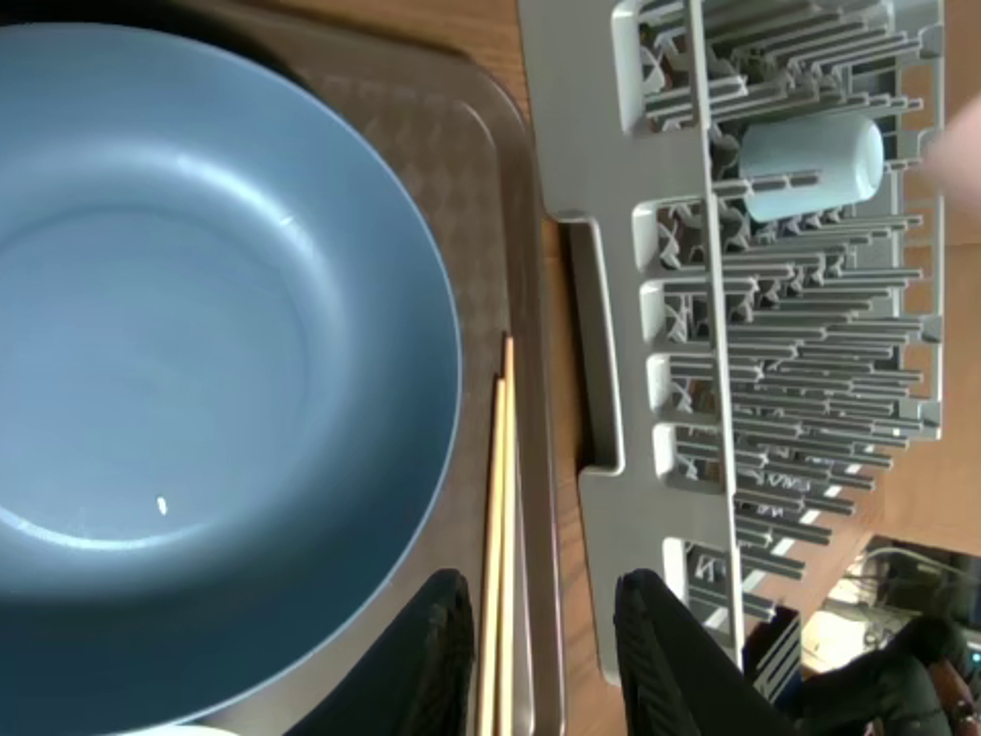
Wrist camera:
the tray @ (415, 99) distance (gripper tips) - 10.5 inches.
